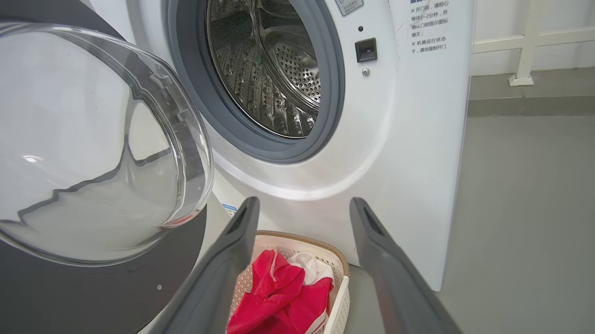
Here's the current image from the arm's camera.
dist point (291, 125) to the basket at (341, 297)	0.413 meters.
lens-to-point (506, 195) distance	0.574 meters.
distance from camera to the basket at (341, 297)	0.356 meters.
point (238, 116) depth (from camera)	0.526 meters.
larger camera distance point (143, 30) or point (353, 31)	Point (143, 30).
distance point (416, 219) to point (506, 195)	0.430 meters.
